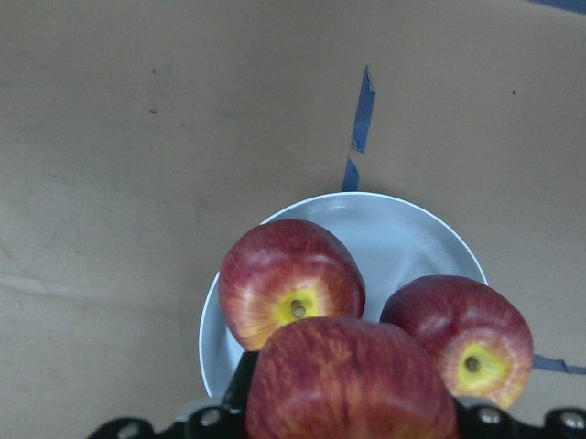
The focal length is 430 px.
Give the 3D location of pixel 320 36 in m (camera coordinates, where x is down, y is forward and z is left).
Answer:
(-0.112, 0.258, -0.016)

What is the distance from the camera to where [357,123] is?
0.27m

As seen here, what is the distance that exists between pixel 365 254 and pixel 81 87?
0.20 meters

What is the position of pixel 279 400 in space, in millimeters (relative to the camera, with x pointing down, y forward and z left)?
(45, 108, 4)

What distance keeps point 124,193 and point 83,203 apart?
1.01 inches

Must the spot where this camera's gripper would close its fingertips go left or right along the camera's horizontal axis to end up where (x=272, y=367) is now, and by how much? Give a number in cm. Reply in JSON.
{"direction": "left", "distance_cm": 1.8}

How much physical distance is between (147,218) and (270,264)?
0.336 ft

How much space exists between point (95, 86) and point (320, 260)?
17.0 cm

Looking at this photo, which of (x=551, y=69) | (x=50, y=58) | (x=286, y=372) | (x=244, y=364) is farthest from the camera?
(x=551, y=69)

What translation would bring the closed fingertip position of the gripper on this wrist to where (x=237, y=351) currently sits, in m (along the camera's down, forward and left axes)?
(0.023, 0.103, 0.047)

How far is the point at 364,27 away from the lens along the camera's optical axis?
0.26 meters

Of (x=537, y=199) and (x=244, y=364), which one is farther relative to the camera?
(x=537, y=199)

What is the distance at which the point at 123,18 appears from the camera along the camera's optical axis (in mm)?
248

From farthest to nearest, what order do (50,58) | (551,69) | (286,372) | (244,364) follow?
(551,69) > (50,58) > (244,364) > (286,372)

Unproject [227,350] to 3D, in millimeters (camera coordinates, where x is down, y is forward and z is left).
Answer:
(81, 264, 41)

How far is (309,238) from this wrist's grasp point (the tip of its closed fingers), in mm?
69

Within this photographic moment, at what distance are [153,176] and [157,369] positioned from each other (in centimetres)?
12.3

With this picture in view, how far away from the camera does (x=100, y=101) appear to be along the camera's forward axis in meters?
0.25

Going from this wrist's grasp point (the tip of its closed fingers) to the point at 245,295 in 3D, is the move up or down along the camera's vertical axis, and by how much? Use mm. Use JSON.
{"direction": "up", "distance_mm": 22}

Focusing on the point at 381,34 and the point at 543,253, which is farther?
the point at 543,253

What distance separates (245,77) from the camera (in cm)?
25.7

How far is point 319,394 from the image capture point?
105 millimetres

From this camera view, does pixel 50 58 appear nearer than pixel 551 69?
Yes

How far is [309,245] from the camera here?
0.20m

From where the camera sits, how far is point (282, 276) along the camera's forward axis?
0.656 feet

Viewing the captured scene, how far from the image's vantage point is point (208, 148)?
0.853 ft

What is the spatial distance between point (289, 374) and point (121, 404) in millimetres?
212
